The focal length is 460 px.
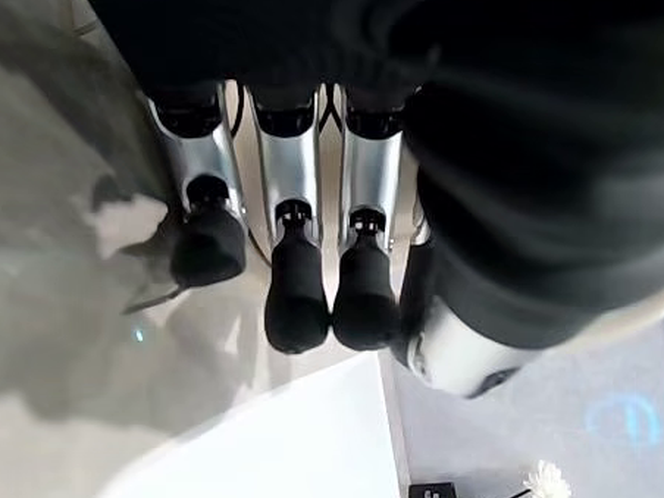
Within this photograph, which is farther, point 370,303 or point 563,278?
point 370,303

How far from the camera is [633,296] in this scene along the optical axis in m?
0.066

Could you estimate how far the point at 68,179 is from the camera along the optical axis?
0.094 meters

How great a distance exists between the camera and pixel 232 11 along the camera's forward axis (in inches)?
2.66

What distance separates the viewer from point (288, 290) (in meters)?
0.120

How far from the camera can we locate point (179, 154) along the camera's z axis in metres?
0.115

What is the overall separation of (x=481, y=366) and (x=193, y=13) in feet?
0.274

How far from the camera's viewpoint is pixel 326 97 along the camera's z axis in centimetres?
14.3

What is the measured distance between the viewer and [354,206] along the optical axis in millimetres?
134

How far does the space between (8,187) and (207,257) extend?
0.135ft

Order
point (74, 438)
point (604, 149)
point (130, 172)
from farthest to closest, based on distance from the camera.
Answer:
point (130, 172) > point (74, 438) > point (604, 149)

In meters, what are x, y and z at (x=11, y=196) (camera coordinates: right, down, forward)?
(-0.054, -0.009, 0.081)

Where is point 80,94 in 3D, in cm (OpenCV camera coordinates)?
(-5.4, -3.3, 10.4)

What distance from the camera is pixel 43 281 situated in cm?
8.3

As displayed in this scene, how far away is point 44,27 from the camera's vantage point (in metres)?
0.098

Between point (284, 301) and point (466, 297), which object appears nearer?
point (466, 297)

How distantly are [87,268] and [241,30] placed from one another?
56 millimetres

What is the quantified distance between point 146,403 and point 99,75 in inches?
2.99

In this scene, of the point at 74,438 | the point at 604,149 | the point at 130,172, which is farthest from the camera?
the point at 130,172

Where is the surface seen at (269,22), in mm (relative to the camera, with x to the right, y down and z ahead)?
(-9, -32, 69)

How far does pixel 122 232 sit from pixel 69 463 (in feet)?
0.163

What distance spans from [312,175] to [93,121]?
55 mm

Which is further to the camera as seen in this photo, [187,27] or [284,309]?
[284,309]
